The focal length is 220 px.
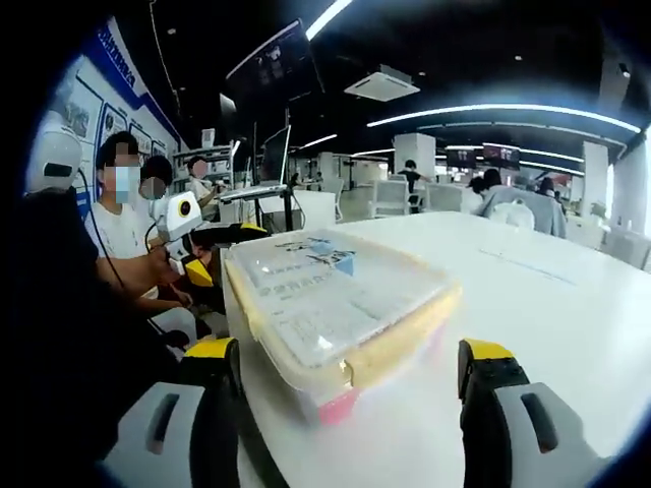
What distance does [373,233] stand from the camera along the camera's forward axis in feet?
2.08

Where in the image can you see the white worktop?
(549, 295)

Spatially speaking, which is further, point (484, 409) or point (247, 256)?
point (247, 256)

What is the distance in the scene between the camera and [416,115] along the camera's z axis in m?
3.85

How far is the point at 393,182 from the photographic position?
2.61 m

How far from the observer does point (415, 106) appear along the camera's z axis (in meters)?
3.66

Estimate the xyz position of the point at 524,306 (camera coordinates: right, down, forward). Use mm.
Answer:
(274, 92, 245)

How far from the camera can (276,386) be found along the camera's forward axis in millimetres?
154

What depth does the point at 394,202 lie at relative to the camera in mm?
2685

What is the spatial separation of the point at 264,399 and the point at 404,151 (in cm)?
553.3

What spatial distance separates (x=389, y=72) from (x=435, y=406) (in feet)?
11.79

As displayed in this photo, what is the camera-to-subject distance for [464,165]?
316.3 cm

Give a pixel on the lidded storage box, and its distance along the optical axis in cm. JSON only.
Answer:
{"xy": [341, 305], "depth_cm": 13.9}

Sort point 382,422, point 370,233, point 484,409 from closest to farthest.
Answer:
point 484,409
point 382,422
point 370,233

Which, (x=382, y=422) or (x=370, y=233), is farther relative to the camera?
(x=370, y=233)

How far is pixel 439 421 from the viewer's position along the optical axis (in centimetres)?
11.6

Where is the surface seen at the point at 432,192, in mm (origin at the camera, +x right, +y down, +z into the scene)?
(961, -633, 2289)

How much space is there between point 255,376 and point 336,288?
11.9 centimetres

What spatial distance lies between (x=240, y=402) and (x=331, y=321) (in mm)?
70
